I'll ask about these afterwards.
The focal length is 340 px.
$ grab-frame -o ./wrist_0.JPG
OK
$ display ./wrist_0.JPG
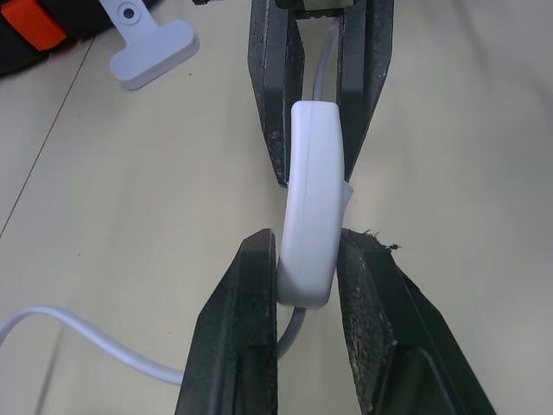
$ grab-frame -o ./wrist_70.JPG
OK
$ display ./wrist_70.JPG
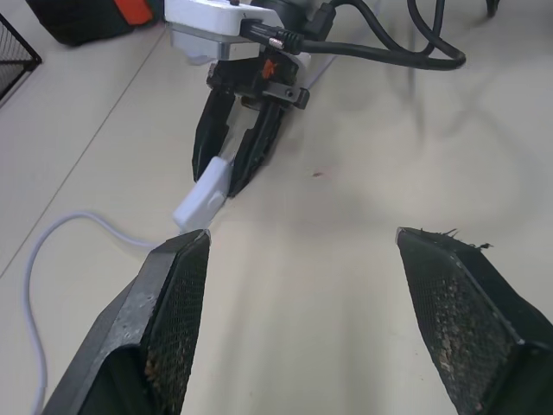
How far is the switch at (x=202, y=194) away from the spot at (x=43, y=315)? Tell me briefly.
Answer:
Close to 15.0 centimetres.
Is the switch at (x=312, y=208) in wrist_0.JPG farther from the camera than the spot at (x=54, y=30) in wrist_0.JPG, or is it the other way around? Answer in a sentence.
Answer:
The spot at (x=54, y=30) in wrist_0.JPG is further.
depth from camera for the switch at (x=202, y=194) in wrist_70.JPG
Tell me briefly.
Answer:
Somewhere near 23.8 centimetres.
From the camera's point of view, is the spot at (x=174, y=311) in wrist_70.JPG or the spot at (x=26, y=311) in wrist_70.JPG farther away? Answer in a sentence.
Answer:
The spot at (x=26, y=311) in wrist_70.JPG is more distant.
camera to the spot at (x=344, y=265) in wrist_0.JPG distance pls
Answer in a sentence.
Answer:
The camera is 8.5 centimetres from the spot at (x=344, y=265) in wrist_0.JPG.
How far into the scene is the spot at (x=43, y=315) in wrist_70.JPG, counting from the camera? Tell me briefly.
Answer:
About 24.9 centimetres.
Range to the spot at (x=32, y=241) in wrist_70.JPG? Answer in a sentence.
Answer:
Its depth is about 29.1 centimetres.
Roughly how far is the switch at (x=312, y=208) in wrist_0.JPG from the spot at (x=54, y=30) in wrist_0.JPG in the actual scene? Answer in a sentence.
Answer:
That's roughly 34.0 centimetres.
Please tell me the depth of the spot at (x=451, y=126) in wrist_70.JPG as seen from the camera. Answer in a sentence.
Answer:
The spot at (x=451, y=126) in wrist_70.JPG sits about 24.2 centimetres away.
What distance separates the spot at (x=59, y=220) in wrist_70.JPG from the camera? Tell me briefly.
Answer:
29.5 centimetres from the camera.
